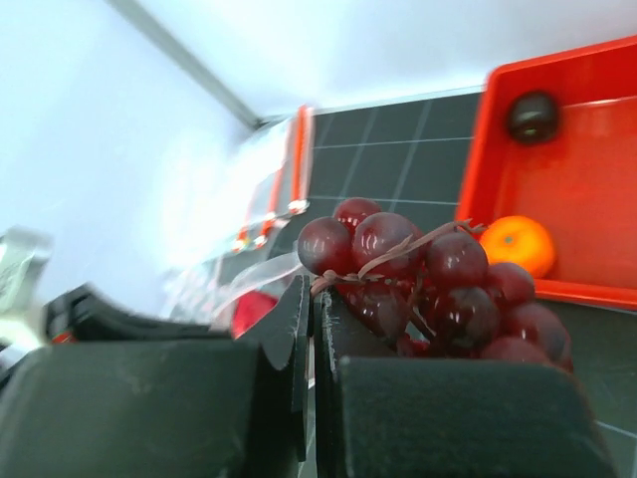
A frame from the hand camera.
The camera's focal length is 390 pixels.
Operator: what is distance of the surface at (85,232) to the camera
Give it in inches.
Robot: 28.2in.
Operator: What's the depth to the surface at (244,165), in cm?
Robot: 85.5cm.
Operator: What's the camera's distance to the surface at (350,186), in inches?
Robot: 25.9in.
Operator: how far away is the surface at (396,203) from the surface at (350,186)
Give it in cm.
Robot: 10.1cm.
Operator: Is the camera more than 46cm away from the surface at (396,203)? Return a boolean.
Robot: True
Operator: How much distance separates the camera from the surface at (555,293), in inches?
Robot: 13.9in.
